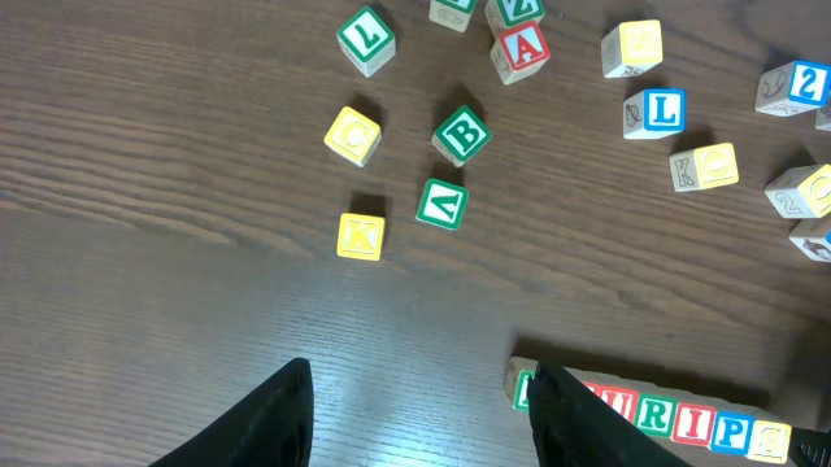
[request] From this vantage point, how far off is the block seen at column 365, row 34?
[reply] Depth: 29.0 cm.
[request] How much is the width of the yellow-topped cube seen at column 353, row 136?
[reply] About 3.2 cm across.
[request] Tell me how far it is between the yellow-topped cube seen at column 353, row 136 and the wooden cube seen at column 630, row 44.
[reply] ~20.7 cm
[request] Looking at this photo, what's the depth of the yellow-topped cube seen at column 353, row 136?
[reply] 29.3 cm, roughly.
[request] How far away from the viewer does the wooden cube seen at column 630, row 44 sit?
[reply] Depth: 29.7 cm.
